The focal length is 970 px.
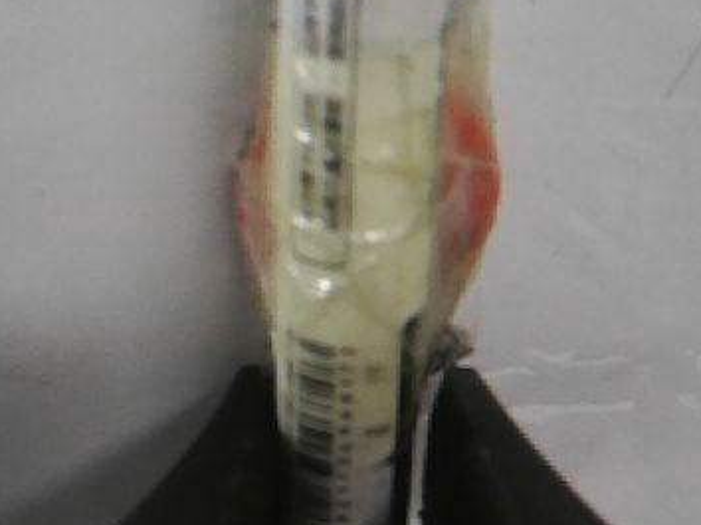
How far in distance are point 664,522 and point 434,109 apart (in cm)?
4.0

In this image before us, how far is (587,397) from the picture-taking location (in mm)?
138

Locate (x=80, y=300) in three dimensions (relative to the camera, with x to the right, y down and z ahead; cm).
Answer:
(-3.2, 0.4, 11.7)

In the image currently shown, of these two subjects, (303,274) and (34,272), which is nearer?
(303,274)

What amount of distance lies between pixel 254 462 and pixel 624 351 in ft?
0.20

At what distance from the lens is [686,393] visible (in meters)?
0.14

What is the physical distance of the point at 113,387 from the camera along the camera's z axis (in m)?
0.12

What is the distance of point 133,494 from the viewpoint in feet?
0.28

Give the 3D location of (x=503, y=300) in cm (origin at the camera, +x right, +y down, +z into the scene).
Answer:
(2.0, 0.5, 12.8)

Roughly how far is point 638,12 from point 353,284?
0.05 metres

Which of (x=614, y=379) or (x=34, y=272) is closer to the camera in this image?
(x=34, y=272)

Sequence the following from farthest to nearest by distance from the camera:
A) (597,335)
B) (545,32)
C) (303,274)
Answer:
(597,335) > (545,32) > (303,274)

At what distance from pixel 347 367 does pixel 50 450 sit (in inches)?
1.95

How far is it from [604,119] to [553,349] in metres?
0.03

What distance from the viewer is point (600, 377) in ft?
0.45

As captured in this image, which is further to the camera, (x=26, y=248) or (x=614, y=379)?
(x=614, y=379)

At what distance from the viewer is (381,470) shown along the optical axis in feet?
0.34

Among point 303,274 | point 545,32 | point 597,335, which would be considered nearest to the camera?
point 303,274

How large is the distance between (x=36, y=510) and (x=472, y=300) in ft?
0.20

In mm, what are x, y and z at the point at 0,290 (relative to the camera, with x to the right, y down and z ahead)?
(-40, 3, 114)

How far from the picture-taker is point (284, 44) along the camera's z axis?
83 millimetres

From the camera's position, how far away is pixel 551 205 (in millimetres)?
122

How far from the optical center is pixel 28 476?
0.415ft
